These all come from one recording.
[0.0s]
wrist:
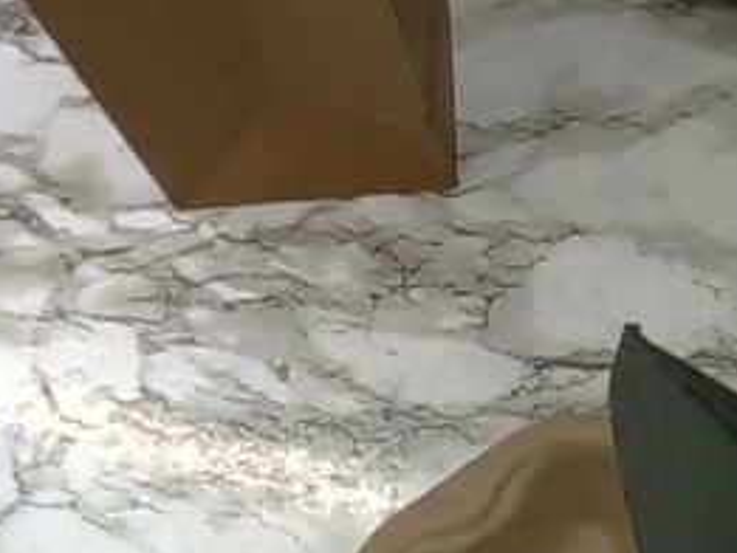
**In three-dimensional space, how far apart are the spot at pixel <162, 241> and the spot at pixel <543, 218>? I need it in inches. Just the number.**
5.8

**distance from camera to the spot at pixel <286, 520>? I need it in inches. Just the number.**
15.2

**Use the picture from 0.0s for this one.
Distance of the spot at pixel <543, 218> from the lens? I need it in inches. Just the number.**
16.1

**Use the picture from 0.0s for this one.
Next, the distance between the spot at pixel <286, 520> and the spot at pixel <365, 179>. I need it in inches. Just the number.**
5.0

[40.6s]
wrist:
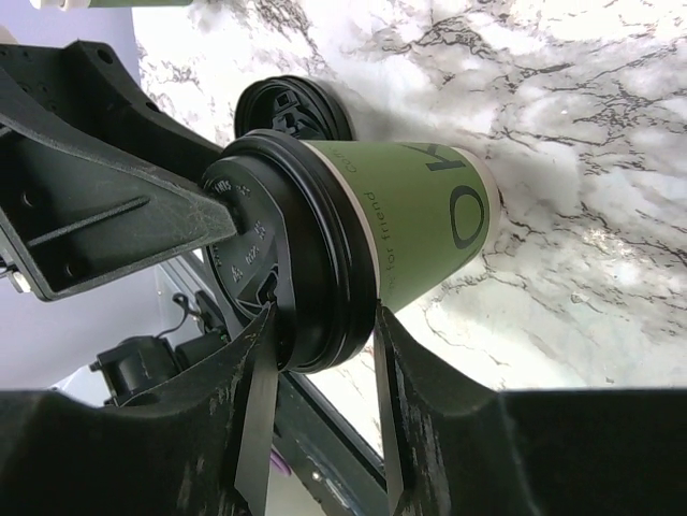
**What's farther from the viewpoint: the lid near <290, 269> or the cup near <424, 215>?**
cup

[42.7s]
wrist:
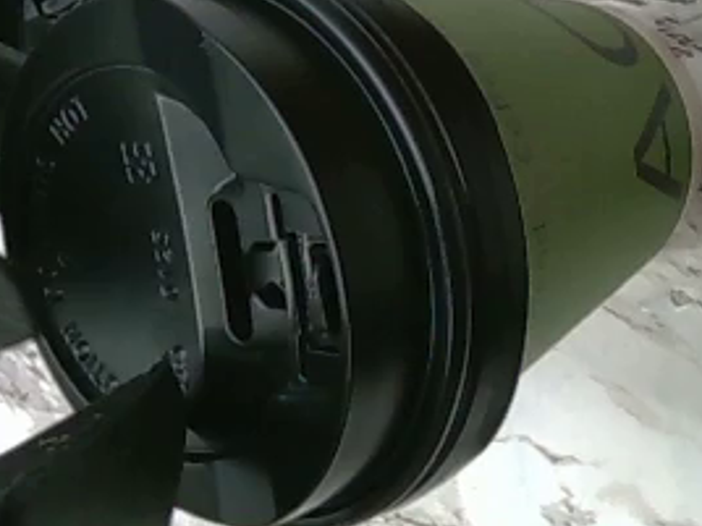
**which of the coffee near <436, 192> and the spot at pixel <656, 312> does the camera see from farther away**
spot at pixel <656, 312>

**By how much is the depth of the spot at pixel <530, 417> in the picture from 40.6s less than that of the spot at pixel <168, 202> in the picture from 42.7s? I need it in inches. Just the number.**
4.3

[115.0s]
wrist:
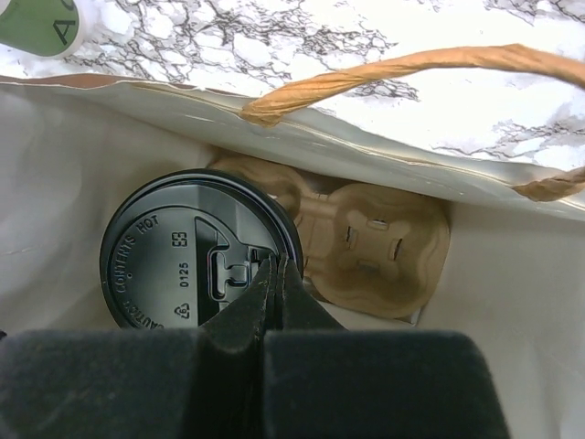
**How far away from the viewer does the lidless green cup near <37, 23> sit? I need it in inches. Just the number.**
11.3

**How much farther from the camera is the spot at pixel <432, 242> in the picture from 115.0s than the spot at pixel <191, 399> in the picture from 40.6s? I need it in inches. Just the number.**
8.4

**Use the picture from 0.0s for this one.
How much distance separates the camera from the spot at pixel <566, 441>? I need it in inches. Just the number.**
11.2

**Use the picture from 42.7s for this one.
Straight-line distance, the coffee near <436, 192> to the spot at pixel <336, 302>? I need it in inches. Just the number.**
0.7

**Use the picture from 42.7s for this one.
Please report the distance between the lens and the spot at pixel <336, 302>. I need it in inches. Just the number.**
4.9

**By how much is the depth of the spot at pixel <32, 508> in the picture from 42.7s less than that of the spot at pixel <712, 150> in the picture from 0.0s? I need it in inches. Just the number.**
11.8

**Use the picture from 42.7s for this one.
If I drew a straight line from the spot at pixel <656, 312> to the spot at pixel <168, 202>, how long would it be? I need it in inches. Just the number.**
5.4

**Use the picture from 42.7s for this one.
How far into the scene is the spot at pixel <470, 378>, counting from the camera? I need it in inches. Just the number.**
5.3

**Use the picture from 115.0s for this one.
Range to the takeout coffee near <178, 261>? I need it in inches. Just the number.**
5.8

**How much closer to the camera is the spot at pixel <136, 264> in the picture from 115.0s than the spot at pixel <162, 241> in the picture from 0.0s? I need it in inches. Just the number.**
11.0

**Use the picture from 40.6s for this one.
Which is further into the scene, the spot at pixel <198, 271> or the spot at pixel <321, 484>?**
spot at pixel <198, 271>

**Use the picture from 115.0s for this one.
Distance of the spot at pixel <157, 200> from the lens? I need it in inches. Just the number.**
5.7

